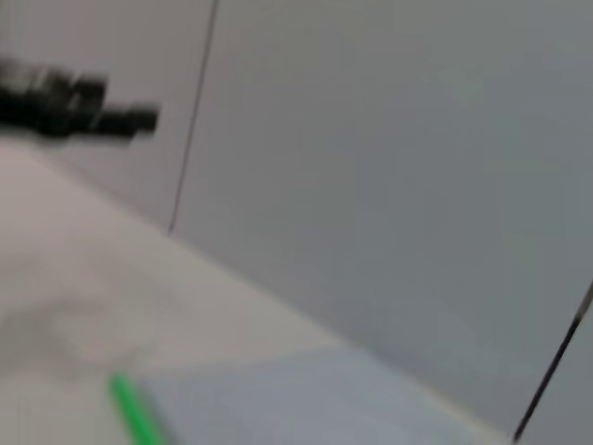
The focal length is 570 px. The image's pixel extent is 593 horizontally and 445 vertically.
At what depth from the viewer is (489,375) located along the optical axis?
0.430 meters

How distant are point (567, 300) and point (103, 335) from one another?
13.31 inches

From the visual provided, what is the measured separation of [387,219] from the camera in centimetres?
46.4

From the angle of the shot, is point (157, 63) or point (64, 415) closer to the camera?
point (64, 415)

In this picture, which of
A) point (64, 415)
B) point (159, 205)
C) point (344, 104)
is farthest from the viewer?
point (159, 205)

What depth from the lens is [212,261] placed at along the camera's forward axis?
0.594m

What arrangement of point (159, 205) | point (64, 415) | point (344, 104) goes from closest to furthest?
1. point (64, 415)
2. point (344, 104)
3. point (159, 205)

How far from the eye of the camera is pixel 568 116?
376mm

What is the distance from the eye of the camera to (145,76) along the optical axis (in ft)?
2.036

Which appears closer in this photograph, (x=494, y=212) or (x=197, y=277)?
(x=494, y=212)

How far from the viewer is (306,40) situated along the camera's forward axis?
49.1cm

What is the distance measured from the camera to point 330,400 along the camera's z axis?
0.432 metres

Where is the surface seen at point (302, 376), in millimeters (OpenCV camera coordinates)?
(5, 122, 450)

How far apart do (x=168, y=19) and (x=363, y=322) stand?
1.204ft

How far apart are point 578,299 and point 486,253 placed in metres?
0.067

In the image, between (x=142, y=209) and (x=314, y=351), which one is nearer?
(x=314, y=351)

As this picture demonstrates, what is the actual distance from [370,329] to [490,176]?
0.545ft

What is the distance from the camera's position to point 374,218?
0.471 meters

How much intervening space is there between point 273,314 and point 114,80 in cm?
33.2

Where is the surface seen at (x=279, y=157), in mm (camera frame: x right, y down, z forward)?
(-16, -60, 525)

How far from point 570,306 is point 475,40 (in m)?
0.197

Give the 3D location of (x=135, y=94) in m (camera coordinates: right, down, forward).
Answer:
(-0.178, -0.142, 0.635)

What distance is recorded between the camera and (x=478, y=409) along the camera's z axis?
0.439m
